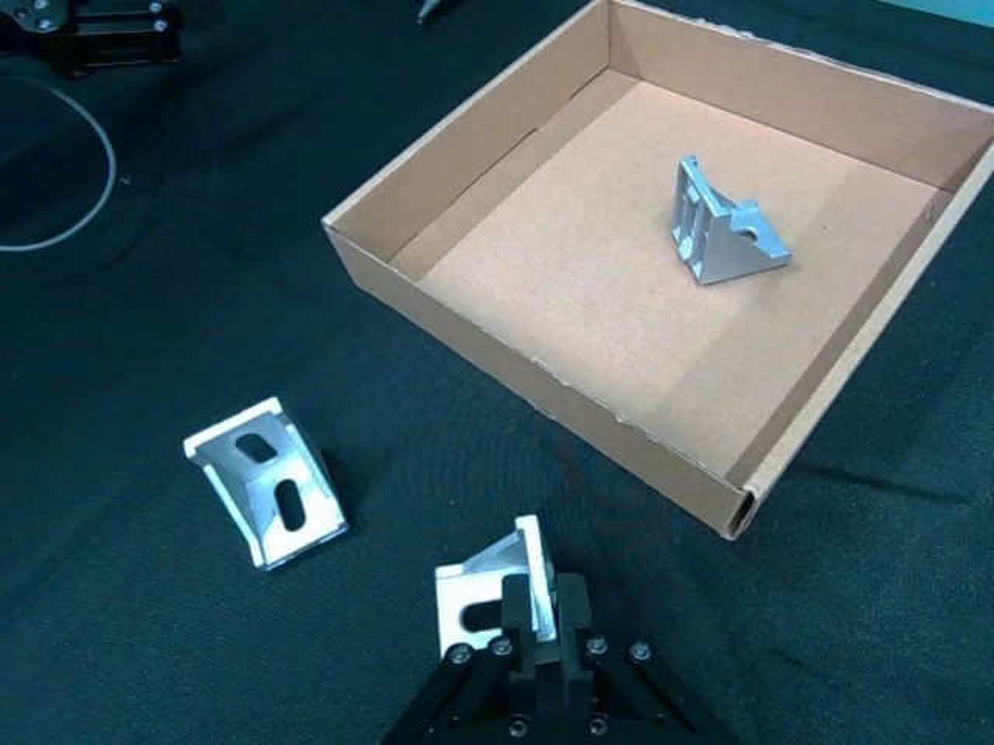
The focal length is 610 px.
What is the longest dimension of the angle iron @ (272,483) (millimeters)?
About 54 millimeters
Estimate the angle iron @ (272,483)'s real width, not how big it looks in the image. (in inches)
About 1.4 inches
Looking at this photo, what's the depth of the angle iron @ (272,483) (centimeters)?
About 23.1 centimeters
